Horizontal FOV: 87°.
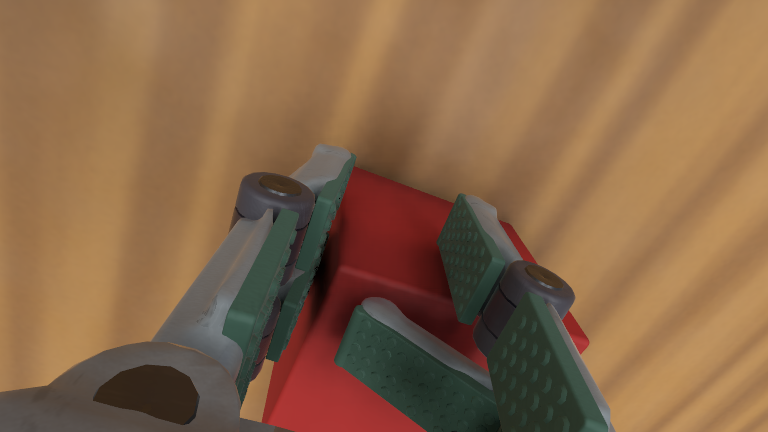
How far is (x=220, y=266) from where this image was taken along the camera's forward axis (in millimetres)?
64

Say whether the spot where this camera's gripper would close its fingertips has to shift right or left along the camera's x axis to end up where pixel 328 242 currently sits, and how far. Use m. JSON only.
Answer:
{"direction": "left", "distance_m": 0.019}

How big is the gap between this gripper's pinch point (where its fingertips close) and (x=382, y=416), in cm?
6.0

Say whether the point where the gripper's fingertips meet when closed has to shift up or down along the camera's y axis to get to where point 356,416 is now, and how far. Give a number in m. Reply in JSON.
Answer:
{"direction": "down", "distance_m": 0.057}

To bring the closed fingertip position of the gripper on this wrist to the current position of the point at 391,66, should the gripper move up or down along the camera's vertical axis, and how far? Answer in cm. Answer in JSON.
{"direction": "up", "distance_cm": 7.5}

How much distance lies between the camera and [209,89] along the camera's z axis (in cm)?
16.4

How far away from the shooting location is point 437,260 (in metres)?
0.140

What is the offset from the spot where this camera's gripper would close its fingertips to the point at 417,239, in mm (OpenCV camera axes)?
(13, -6, 18)

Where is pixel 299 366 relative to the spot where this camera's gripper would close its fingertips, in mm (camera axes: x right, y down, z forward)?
(-26, 34, 3)

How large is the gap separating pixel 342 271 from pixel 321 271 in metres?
0.027

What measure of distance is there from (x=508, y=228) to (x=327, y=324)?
11.0 cm

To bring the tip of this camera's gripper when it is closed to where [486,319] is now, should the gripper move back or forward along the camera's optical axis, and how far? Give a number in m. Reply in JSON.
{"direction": "back", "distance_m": 0.032}

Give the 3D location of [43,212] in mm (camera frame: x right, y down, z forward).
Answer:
(-155, -2, 185)

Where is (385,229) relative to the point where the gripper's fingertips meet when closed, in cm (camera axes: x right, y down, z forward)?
(0.1, -1.0, 1.5)

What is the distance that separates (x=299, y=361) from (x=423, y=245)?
0.057 metres

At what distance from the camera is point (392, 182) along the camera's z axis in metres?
0.185

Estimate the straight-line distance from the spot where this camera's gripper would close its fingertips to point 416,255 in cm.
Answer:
1.4

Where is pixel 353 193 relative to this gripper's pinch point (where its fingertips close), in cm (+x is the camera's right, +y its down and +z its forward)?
(-1.1, -2.3, 2.9)

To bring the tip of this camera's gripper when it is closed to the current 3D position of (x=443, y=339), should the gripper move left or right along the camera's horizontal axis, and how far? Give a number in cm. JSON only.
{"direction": "right", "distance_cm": 2.0}

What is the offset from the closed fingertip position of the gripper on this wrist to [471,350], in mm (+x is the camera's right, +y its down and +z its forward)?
(29, 30, 4)
